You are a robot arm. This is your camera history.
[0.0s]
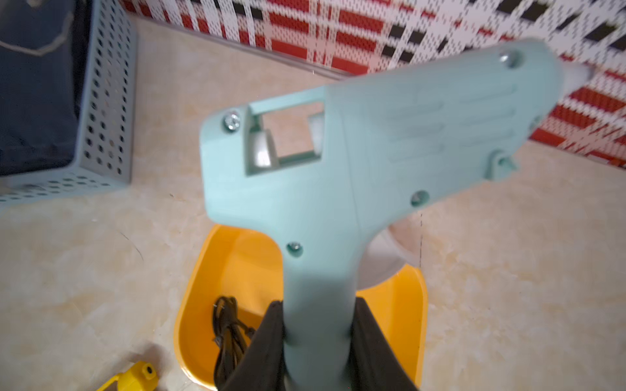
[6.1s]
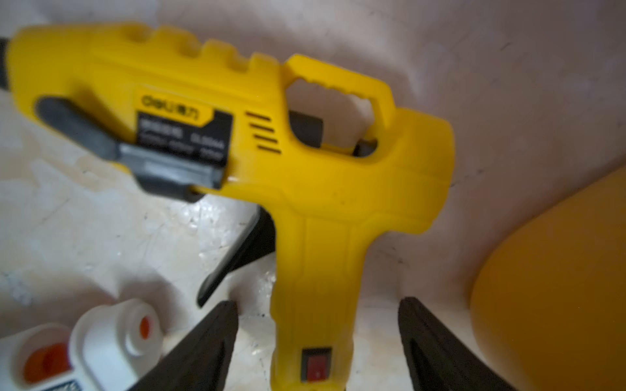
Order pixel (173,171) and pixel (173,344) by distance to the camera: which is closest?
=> Pixel (173,171)
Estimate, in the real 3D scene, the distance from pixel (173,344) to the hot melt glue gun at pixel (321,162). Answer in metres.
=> Approximately 0.115 m
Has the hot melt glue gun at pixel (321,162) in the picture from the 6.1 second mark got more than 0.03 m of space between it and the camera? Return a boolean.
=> True
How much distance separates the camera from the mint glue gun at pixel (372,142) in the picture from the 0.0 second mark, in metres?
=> Approximately 0.064 m
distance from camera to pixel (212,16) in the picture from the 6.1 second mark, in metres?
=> Approximately 0.073 m
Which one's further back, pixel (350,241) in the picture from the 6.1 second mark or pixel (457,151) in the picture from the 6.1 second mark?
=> Pixel (457,151) in the picture from the 6.1 second mark
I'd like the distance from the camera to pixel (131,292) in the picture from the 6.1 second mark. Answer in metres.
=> Approximately 0.098 m
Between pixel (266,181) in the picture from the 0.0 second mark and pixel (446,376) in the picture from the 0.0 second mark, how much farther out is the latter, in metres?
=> Approximately 0.213 m
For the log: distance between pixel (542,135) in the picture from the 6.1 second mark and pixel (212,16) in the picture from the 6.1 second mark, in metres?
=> Approximately 0.132 m
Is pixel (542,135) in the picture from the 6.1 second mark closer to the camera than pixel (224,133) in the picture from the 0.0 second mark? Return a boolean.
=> False
